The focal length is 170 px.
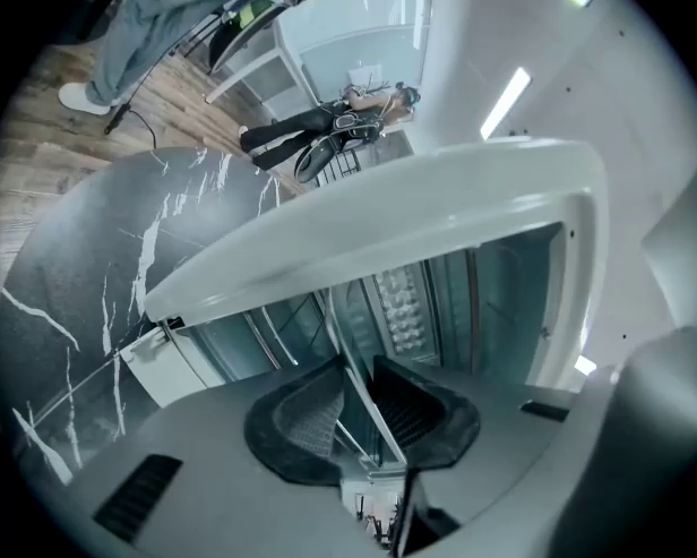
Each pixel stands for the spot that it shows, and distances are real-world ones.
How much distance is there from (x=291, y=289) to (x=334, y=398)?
71mm

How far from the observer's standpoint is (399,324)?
1.078 feet

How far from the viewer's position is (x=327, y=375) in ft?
0.26

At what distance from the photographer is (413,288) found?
0.30 m

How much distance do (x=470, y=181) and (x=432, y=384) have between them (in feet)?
0.24

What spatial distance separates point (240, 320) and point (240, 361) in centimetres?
3.5

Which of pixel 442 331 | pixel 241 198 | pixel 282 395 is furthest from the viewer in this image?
pixel 442 331

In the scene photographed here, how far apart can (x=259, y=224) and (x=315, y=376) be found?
2.64 inches

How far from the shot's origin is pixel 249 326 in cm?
14.4

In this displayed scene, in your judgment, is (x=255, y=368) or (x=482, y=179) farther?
(x=255, y=368)

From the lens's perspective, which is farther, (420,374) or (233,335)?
(233,335)

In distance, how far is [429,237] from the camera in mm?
41

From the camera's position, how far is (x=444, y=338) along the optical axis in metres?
0.27

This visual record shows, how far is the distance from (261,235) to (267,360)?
0.15 m

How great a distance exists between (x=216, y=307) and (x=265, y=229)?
0.04m

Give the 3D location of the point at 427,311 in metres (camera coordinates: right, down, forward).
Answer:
(0.149, 0.063, 0.304)

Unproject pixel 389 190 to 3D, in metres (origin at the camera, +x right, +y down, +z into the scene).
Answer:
(0.010, -0.021, 0.038)

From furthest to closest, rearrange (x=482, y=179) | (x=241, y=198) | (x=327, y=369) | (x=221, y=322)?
1. (x=241, y=198)
2. (x=221, y=322)
3. (x=327, y=369)
4. (x=482, y=179)

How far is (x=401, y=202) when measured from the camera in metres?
0.04

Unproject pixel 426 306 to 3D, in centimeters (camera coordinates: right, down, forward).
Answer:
(14.4, 5.1, 29.9)

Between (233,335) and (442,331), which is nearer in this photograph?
(233,335)

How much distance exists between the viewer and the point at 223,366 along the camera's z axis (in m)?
0.11

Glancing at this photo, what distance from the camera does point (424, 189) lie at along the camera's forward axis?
0.119 feet
